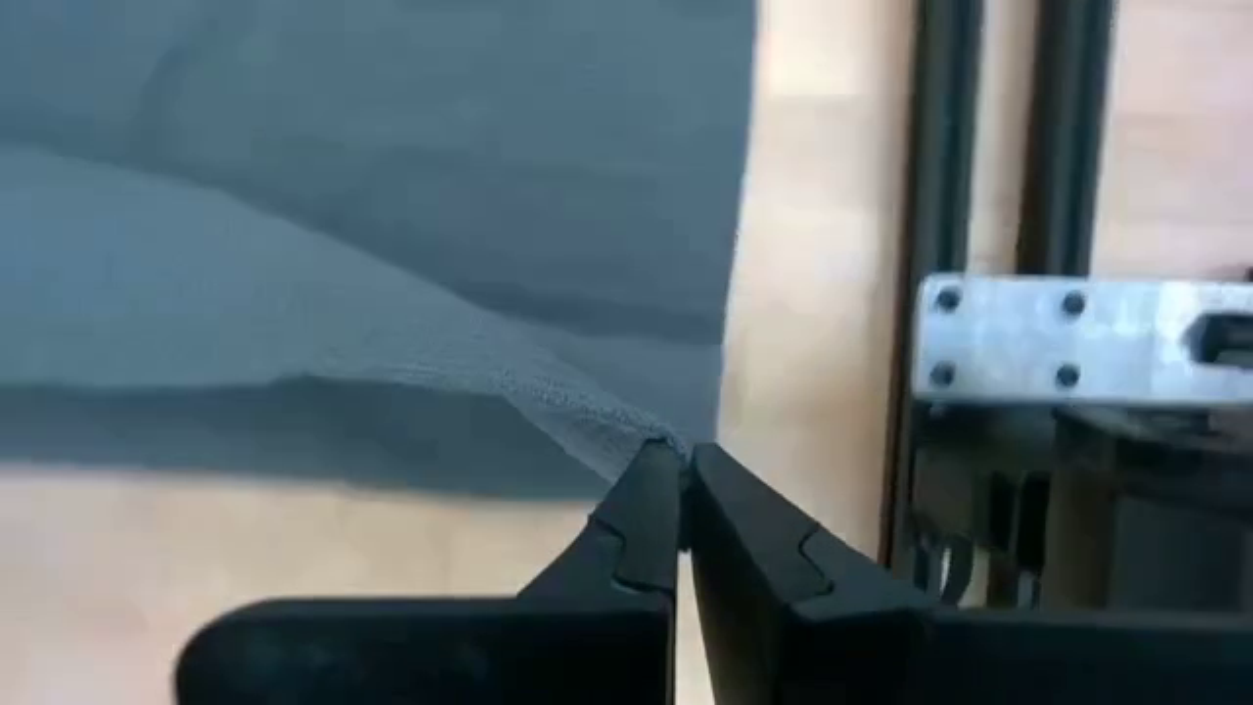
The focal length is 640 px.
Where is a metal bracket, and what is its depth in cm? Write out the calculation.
Position in the image: (1087, 341)
Endpoints: (915, 337), (1203, 343)
Apparent size = √((1203 - 915)² + (343 - 337)²) = 288 px
Real size ≈ 12.4 cm
Distance from the camera = focal length · real size / apparent size = 640 · 12.4 / 288 = 27.6 cm
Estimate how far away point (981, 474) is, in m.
0.214
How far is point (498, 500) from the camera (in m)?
0.275
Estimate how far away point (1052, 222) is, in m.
0.261
